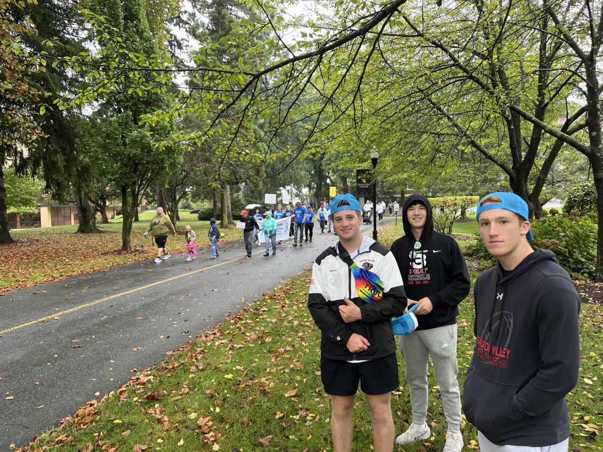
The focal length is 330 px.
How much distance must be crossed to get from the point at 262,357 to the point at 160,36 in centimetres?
1883

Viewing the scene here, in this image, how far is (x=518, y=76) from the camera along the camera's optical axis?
6.47 m

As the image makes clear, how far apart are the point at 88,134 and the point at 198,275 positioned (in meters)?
9.78

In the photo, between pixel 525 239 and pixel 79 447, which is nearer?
pixel 525 239

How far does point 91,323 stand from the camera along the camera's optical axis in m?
6.40

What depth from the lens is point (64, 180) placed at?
1781cm

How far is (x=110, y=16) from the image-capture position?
13.0m

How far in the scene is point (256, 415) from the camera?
11.7ft

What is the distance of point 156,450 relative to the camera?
3.06 meters

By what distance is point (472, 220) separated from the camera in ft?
109

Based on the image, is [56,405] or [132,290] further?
[132,290]

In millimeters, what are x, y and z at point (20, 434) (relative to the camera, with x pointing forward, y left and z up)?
(3334, 2842, -2110)

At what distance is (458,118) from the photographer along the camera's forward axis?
10234mm

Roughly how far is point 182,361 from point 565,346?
4.58 metres

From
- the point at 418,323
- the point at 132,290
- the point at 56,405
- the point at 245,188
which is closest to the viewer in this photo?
the point at 418,323

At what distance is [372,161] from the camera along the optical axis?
1211 centimetres

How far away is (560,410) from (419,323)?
1.28m

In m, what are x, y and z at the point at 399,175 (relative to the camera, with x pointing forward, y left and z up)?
(12.70, -3.78, 1.94)

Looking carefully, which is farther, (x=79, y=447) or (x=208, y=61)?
(x=208, y=61)

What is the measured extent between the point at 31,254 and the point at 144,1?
12.4 metres

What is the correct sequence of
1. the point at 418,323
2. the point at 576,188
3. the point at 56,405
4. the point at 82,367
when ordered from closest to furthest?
the point at 418,323, the point at 56,405, the point at 82,367, the point at 576,188

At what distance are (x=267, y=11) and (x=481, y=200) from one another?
379 centimetres

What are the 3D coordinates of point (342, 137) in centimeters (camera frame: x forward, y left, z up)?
(837, -105, 225)
